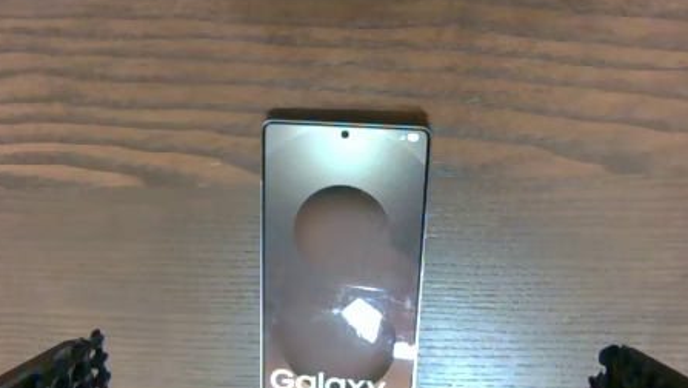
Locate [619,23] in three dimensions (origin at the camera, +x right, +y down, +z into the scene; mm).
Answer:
(123, -76, 217)

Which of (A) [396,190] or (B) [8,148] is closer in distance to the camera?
(A) [396,190]

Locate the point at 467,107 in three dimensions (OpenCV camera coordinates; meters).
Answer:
(0.057, -0.040, 0.229)

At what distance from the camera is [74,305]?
26.4cm

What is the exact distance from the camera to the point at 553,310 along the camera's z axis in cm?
24.3

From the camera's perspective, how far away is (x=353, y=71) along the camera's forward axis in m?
0.231

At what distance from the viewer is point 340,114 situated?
23.5 centimetres

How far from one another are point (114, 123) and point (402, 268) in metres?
0.154

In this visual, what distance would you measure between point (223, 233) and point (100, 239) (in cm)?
6.4

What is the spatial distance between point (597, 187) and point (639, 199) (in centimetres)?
2.1

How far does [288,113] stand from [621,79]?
153 mm

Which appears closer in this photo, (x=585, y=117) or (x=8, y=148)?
(x=585, y=117)

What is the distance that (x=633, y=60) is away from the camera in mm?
220

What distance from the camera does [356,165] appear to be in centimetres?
22.8

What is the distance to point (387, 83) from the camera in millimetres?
230

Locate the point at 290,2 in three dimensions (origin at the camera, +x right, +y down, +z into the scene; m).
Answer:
(-0.024, -0.087, 0.227)

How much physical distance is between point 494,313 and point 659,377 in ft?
0.572

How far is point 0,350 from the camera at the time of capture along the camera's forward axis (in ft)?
0.893

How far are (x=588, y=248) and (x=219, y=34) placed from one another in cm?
20.2

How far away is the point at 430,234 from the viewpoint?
24.2cm

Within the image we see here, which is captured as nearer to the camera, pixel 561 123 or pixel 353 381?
pixel 561 123
